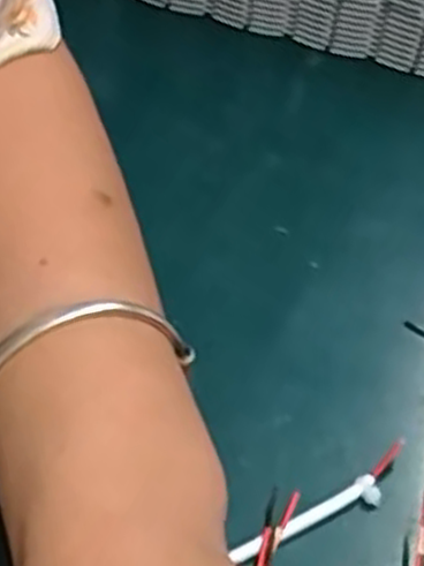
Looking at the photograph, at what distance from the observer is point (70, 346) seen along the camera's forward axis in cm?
24.6

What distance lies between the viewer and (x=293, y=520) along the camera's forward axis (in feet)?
0.93

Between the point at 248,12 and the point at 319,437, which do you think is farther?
the point at 248,12

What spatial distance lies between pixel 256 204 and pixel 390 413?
0.391ft

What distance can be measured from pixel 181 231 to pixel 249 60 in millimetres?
149

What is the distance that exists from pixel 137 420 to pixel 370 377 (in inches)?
4.70

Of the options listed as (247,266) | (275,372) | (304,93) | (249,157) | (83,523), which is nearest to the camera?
(83,523)

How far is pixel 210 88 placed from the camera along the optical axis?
0.45 metres

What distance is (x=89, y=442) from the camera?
0.23m

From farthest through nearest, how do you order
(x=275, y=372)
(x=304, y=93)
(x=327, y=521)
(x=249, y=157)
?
(x=304, y=93) → (x=249, y=157) → (x=275, y=372) → (x=327, y=521)

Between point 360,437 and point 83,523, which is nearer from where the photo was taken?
point 83,523

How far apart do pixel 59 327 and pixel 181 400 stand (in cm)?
4.0

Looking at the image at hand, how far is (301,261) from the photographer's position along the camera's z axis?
14.65 inches

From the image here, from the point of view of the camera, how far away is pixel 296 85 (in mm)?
464

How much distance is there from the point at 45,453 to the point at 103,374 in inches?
1.10

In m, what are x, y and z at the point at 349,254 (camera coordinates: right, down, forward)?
(0.059, -0.013, 0.376)

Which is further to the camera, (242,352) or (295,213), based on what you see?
(295,213)

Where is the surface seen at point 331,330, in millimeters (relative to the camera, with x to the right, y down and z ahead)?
(47, 18, 349)

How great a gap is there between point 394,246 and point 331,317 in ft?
0.17

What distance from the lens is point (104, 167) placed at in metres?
0.30

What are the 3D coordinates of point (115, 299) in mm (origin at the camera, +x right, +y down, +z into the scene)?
(-28, 4, 260)

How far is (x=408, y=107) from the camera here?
0.46 metres

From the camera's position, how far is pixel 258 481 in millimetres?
296
